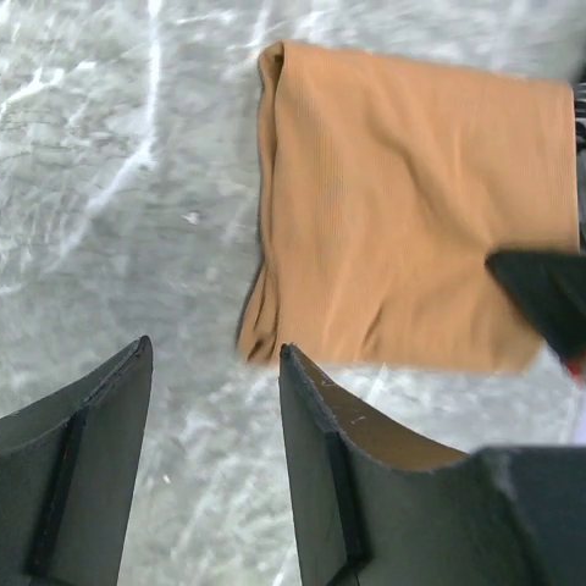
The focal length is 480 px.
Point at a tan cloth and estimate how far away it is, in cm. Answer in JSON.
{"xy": [408, 167], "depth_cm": 27.5}
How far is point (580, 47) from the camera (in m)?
0.426
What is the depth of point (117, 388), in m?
0.106
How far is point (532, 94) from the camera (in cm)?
27.3
